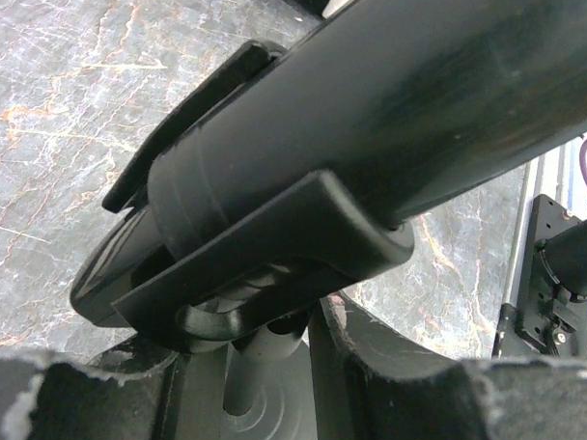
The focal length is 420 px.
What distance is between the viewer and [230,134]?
0.207 ft

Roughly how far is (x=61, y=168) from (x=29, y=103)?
6.1 centimetres

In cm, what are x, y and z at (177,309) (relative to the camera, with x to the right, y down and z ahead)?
(-2.0, 1.5, 6.9)

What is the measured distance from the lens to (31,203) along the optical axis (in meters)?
0.258

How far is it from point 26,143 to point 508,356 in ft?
1.326

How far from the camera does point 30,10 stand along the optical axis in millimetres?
338

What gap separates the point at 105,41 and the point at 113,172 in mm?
140

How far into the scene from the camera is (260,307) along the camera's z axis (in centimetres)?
7.1

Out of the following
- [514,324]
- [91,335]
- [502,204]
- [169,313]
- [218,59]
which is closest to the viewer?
[169,313]

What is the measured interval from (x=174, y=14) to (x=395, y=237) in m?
0.421

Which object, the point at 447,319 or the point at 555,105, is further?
the point at 447,319

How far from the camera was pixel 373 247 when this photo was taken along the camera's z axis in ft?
0.200

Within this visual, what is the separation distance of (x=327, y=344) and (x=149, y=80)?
332 millimetres

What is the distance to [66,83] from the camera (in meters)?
0.316

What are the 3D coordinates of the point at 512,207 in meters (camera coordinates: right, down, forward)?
(0.237, -0.013, 0.463)

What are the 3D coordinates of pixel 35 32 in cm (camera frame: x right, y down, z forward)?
(-21.0, -15.3, 32.8)

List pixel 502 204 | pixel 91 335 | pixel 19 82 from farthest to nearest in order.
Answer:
pixel 502 204
pixel 19 82
pixel 91 335

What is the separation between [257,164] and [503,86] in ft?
0.105

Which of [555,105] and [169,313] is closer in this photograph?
[555,105]

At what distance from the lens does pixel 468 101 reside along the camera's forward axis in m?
0.049

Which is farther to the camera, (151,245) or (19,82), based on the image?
(19,82)

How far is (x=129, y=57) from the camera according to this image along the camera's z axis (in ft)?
1.168

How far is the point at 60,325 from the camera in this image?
0.230 meters
